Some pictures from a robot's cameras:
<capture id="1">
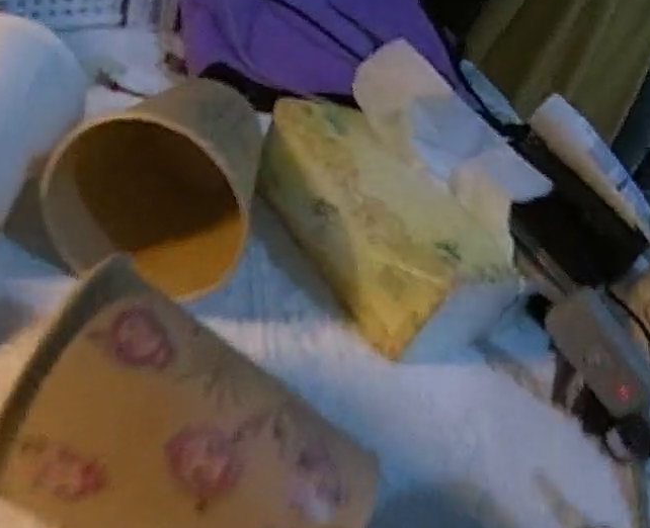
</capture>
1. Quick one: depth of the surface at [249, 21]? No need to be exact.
around 38 cm
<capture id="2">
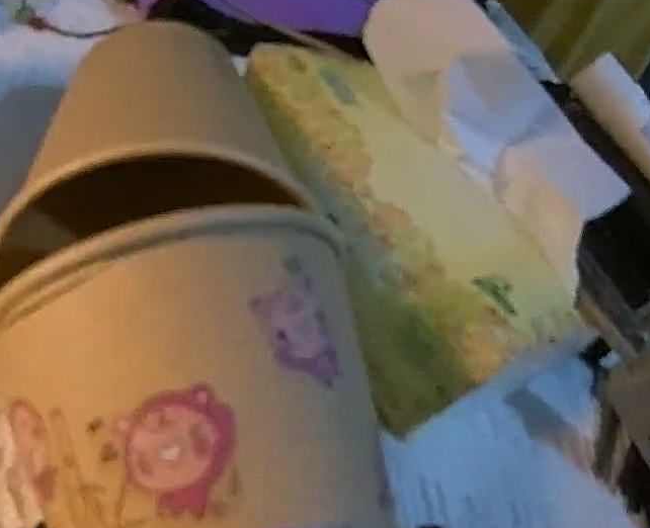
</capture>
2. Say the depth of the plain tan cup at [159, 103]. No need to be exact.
around 12 cm
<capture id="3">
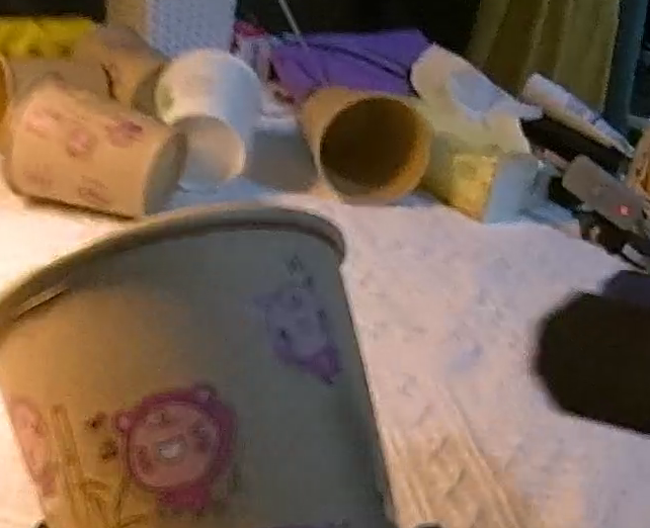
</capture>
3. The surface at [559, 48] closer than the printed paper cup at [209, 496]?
no
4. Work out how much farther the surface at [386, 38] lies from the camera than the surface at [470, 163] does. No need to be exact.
around 26 cm
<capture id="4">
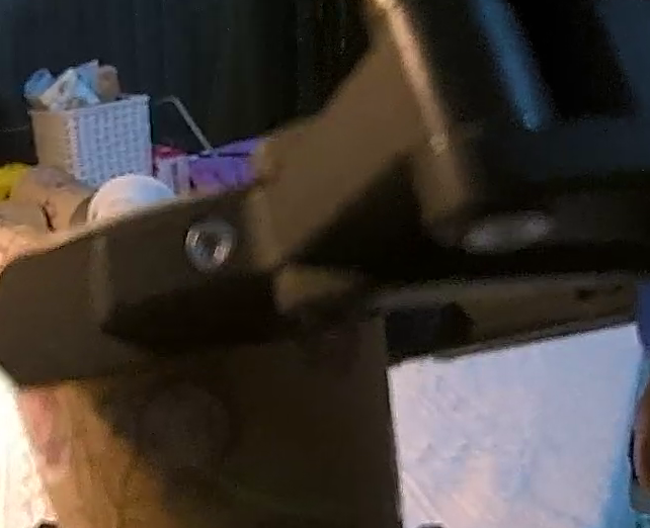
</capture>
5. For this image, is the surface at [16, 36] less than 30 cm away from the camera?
no
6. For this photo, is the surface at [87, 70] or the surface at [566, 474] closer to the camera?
the surface at [566, 474]
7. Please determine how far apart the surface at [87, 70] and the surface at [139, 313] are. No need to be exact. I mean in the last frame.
around 61 cm
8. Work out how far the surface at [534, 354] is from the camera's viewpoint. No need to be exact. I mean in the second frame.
around 16 cm
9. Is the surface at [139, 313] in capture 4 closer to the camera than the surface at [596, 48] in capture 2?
yes
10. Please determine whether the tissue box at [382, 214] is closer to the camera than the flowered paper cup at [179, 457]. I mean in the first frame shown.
no
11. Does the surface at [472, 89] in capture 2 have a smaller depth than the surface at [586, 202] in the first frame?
yes
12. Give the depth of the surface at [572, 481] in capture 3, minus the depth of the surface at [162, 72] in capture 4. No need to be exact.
-77 cm
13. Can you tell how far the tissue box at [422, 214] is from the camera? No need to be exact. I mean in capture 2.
around 17 cm
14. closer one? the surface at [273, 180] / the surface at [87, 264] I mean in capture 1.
the surface at [87, 264]
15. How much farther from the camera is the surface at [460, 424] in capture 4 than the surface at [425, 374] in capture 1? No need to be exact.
4 cm
